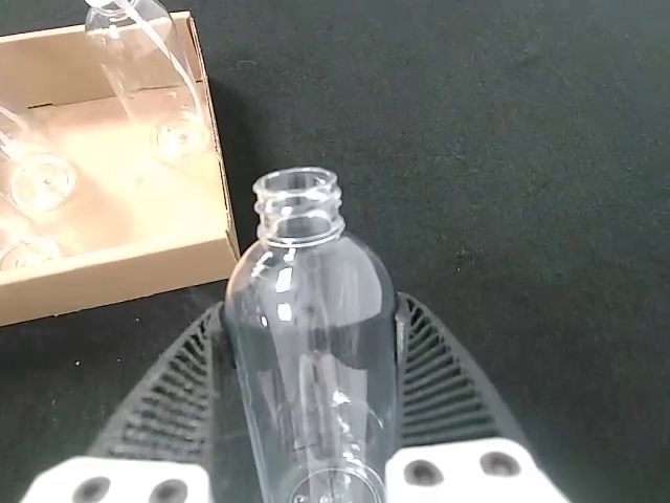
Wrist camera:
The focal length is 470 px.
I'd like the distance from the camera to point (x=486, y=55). approximately 33.2 centimeters
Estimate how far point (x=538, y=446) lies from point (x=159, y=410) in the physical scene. approximately 20.1 centimeters
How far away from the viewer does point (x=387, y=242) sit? approximately 27.4 centimeters
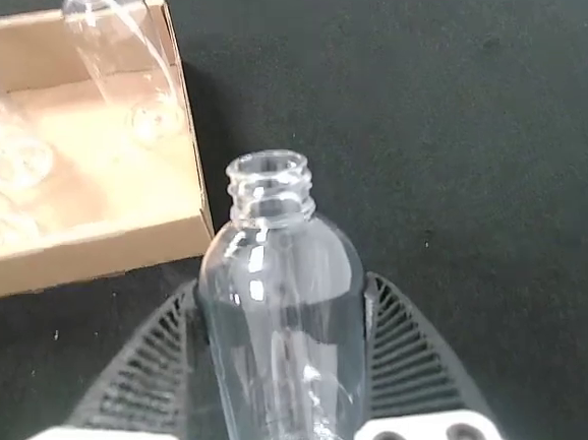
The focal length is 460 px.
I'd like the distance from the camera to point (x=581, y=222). approximately 26.9 centimeters
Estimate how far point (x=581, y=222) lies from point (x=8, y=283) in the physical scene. approximately 32.6 centimeters
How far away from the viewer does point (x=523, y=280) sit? approximately 25.6 centimeters
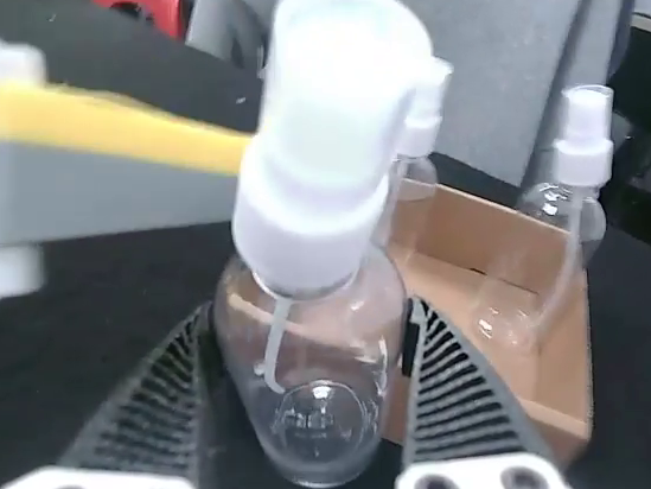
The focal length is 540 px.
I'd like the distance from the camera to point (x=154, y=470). approximately 8.7 centimeters
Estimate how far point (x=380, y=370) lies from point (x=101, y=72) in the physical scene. approximately 45.6 centimeters
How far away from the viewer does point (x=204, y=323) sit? approximately 11.9 centimeters
